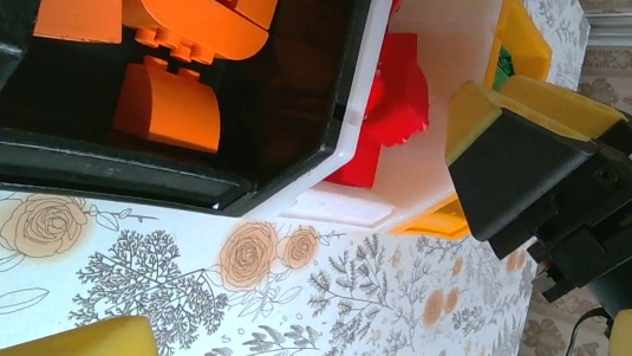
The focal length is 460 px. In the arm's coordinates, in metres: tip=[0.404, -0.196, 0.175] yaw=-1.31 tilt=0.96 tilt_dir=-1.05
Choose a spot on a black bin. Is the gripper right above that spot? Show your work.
Black bin: pixel (134, 170)
Spot straight below the gripper: (67, 200)
Gap right in the image ~ 0.009 m
Gap up in the image ~ 0.016 m
Image right, in the arm's axes = (cos(yaw), sin(yaw)) = (cos(-1.31), sin(-1.31)) = (0.258, -0.966)
Image up, in the arm's axes = (-sin(yaw), cos(yaw)) = (0.966, 0.258)
Move = gap right * image right + gap up * image up = 0.009 * (0.258, -0.966) + 0.016 * (0.966, 0.258) = (0.018, -0.005) m
Target = tip + move = (0.404, -0.196) + (0.018, -0.005) = (0.422, -0.201) m
Length of the move = sqrt(0.018**2 + (-0.005)**2) = 0.019 m
Lined up (within 0.02 m)? 0.019 < 0.02, so yes
